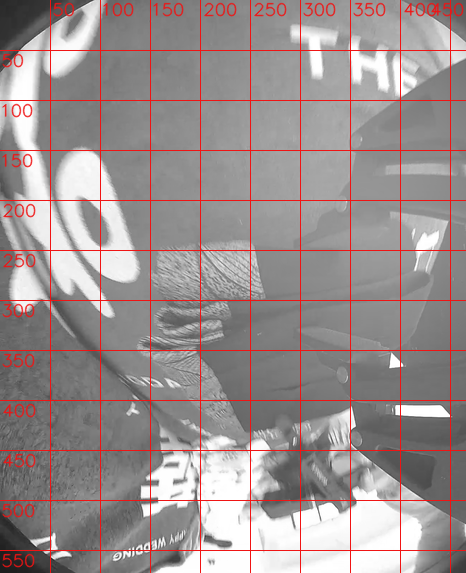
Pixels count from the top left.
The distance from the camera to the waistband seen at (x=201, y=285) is 0.12 m.
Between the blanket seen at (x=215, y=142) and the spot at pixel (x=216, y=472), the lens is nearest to the blanket seen at (x=215, y=142).
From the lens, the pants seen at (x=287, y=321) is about 0.12 m away.
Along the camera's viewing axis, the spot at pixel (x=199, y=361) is 0.13 m out.
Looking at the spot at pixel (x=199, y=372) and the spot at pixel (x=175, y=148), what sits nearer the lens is the spot at pixel (x=175, y=148).
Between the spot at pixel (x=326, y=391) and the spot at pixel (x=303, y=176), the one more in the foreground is the spot at pixel (x=303, y=176).
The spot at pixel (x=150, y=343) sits 0.12 m from the camera.
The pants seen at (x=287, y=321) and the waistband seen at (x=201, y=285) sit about 0.05 m from each other.
